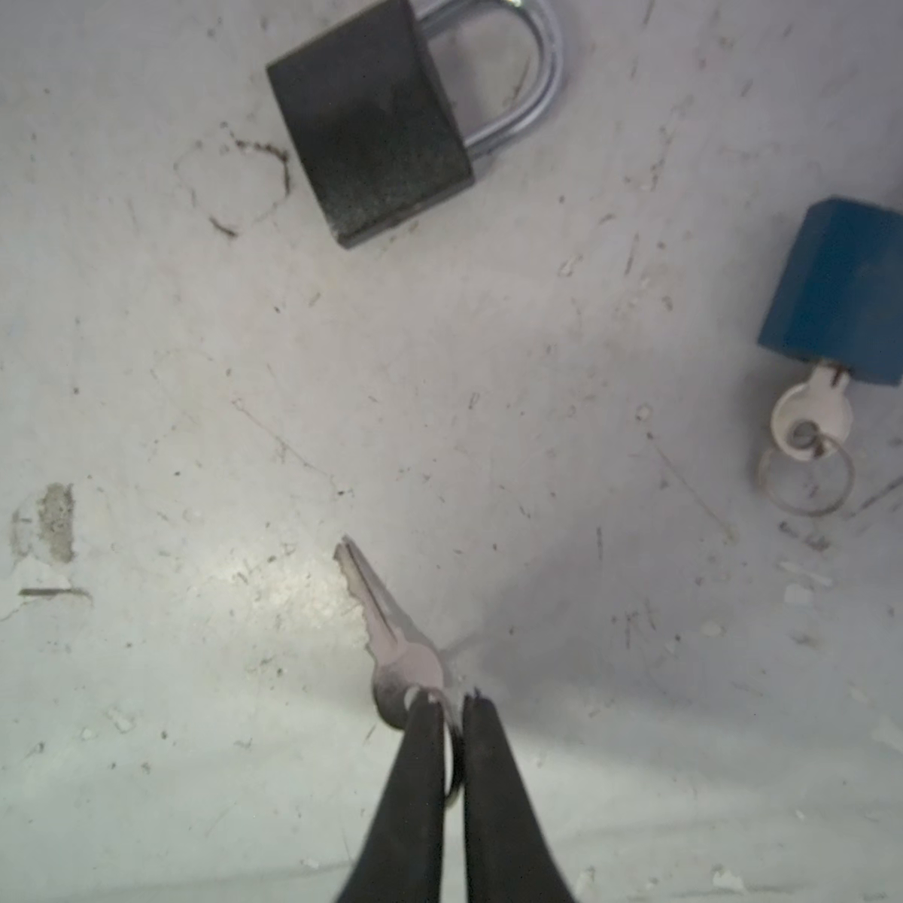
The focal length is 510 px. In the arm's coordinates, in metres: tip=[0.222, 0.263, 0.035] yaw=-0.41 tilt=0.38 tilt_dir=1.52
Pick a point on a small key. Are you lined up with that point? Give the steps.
Small key: pixel (387, 626)
Going straight down, the gripper lands at: (454, 668)
Gap right in the picture ≈ -0.015 m
Gap up in the picture ≈ 0.009 m
Picture right, in the arm's axes = (cos(yaw), sin(yaw)) = (cos(-0.41), sin(-0.41)) = (0.917, -0.399)
Picture up, in the arm's axes = (-sin(yaw), cos(yaw)) = (0.399, 0.917)
Move = gap right × picture right + gap up × picture up = -0.015 × (0.917, -0.399) + 0.009 × (0.399, 0.917) = (-0.010, 0.014) m
Target = tip + move = (0.222, 0.263) + (-0.010, 0.014) = (0.212, 0.277) m
Distance to move = √((-0.010)² + 0.014²) = 0.017 m
Lined up (within 0.02 m)? 0.017 < 0.02, so yes
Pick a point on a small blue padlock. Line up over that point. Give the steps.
Small blue padlock: pixel (854, 287)
Going straight down, the gripper lands at: (454, 668)
Gap right in the picture ≈ 0.070 m
Gap up in the picture ≈ 0.075 m
Picture right, in the arm's axes = (cos(yaw), sin(yaw)) = (cos(-0.41), sin(-0.41)) = (0.917, -0.399)
Picture up, in the arm's axes = (-sin(yaw), cos(yaw)) = (0.399, 0.917)
Move = gap right × picture right + gap up × picture up = 0.070 × (0.917, -0.399) + 0.075 × (0.399, 0.917) = (0.094, 0.041) m
Target = tip + move = (0.222, 0.263) + (0.094, 0.041) = (0.316, 0.304) m
Distance to move = √(0.094² + 0.041²) = 0.103 m
Lined up to begin with (within 0.02 m)? 0.103 ≥ 0.02, so no
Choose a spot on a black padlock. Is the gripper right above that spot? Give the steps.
Black padlock: pixel (372, 126)
Going straight down, the gripper lands at: (454, 668)
Gap right in the picture ≈ -0.013 m
Gap up in the picture ≈ 0.102 m
Picture right, in the arm's axes = (cos(yaw), sin(yaw)) = (cos(-0.41), sin(-0.41)) = (0.917, -0.399)
Picture up, in the arm's axes = (-sin(yaw), cos(yaw)) = (0.399, 0.917)
Move = gap right × picture right + gap up × picture up = -0.013 × (0.917, -0.399) + 0.102 × (0.399, 0.917) = (0.029, 0.099) m
Target = tip + move = (0.222, 0.263) + (0.029, 0.099) = (0.251, 0.362) m
Distance to move = √(0.029² + 0.099²) = 0.103 m
Lined up (within 0.02 m)? 0.103 ≥ 0.02, so no
